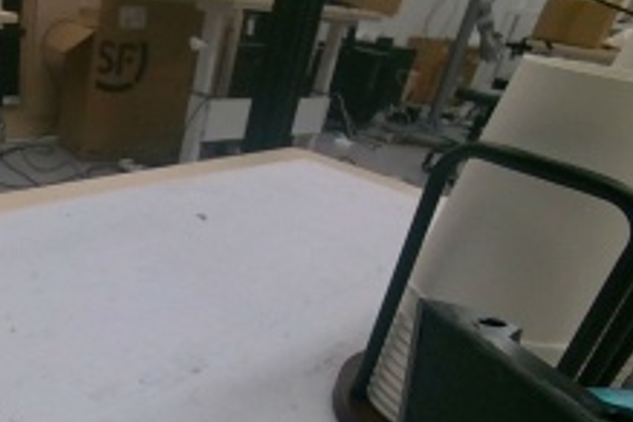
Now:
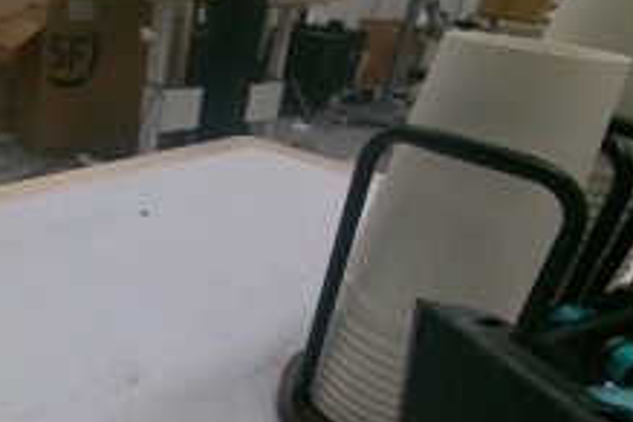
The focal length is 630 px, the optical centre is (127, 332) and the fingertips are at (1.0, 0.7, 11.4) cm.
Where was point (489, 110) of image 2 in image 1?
[562, 131]
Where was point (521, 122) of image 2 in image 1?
[593, 144]
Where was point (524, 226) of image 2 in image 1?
[591, 242]
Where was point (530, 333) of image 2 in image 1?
[588, 340]
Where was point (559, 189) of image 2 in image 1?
[628, 207]
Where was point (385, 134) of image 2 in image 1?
[460, 149]
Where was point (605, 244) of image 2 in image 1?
out of view
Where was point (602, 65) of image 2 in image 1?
out of view
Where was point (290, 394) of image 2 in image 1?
[347, 392]
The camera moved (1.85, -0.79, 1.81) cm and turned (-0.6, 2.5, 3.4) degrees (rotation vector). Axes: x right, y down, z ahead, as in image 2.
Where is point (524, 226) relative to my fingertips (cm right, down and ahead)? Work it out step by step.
Same point in image 1: (591, 242)
Lens distortion: small, but there's too little parallax to triangulate reliably
Estimated depth ≈ 19.7 cm
Right of the camera = (x - centre x) × depth / focal length = (524 - 127) × 19.7 / 630 = 12.4 cm
Down from the camera = (y - centre y) × depth / focal length = (226 - 332) × 19.7 / 630 = -3.3 cm
Offset = (right, down, depth) - fingertips = (12.4, -3.3, 19.7) - (1.0, 0.7, 11.4) = (11.4, -4.0, 8.3) cm
Between the fingers? no
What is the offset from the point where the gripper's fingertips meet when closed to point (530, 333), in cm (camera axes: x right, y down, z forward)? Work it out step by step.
Same point in image 1: (588, 340)
Lens distortion: small
Corrected for the turn = (588, 340) rotated by (0.6, -2.5, -3.4) degrees = (547, 308)
Parallax in y = 308 - 333 = -25 px
Pixels from centre = 308 - 332 = -24 px
Depth = (focal length × move down - pixels from centre × move ahead) / parallax = (630 × (-0.79) - (-24) × 1.81) / (-25) = (-497.7 - (-43.44)) / (-25) = -454.26 / (-25) = 18.2 cm
Right of the camera ≈ 11.8 cm
Down from the camera ≈ 0.0 cm
Offset = (right, down, depth) - fingertips = (11.8, 0.0, 18.2) - (1.0, 0.7, 11.4) = (10.8, -0.7, 6.8) cm
Between the fingers? no
